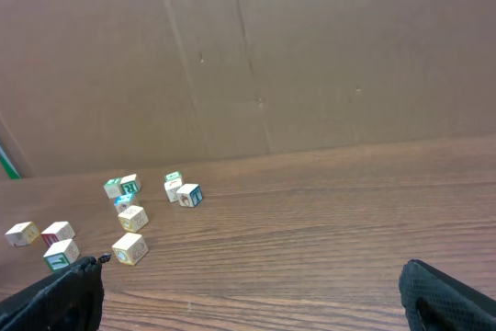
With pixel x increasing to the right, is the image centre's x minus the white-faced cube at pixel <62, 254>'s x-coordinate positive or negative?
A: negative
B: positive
B: positive
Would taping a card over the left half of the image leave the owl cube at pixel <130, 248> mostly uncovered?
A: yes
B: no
B: no
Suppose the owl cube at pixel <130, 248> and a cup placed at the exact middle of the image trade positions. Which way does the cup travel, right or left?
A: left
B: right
A: left
